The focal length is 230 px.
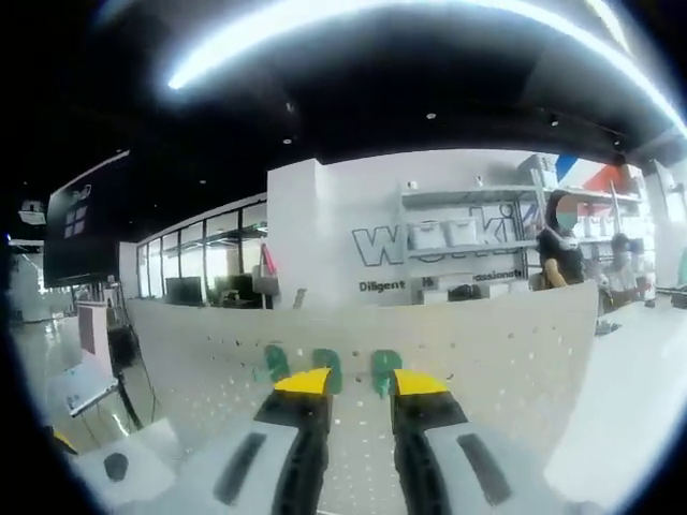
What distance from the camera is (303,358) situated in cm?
18.5

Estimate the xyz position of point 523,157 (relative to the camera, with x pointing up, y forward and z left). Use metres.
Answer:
(1.464, 2.256, -2.275)

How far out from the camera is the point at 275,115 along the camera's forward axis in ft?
6.201

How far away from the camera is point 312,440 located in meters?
0.051

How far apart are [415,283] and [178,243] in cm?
534.2

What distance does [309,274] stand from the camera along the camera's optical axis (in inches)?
102.74

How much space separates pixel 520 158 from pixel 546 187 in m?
0.819

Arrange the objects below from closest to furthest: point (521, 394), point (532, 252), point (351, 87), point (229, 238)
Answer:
point (521, 394), point (351, 87), point (532, 252), point (229, 238)

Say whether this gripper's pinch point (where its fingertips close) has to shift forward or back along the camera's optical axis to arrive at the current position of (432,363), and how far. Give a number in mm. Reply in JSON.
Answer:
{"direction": "forward", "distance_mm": 34}

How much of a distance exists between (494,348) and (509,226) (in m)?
2.822

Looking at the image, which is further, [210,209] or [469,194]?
[210,209]

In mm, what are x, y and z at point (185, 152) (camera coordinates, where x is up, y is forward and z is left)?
(1406, 2002, 2194)

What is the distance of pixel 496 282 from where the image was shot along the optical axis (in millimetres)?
2334

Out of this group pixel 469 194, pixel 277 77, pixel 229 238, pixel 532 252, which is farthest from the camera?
pixel 229 238

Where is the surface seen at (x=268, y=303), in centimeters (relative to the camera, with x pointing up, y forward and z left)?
(-49.6, 265.9, 111.1)

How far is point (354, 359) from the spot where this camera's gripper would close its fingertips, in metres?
0.055

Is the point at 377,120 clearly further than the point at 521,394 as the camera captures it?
Yes

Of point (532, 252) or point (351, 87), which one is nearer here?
point (351, 87)

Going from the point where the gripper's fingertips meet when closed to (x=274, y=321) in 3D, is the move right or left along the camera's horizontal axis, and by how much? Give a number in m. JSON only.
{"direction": "left", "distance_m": 0.087}

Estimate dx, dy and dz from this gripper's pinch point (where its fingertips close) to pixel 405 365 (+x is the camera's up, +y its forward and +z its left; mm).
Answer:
(-26, 38, -26)

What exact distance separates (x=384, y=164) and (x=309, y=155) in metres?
0.990

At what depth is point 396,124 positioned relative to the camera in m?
2.197

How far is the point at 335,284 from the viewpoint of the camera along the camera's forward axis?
9.177ft

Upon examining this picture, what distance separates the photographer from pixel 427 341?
163mm

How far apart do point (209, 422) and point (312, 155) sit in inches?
118.91

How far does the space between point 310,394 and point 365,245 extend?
2.676m

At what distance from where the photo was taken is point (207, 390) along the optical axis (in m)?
0.220
